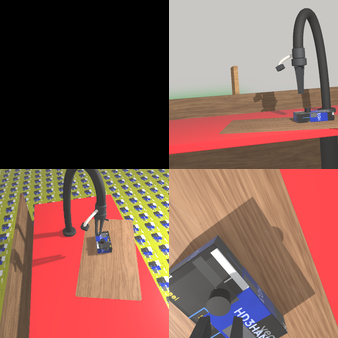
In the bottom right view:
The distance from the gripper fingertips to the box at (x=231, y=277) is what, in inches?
3.2
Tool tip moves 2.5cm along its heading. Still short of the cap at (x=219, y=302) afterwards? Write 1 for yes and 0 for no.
1
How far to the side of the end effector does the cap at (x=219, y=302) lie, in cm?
left 1.8
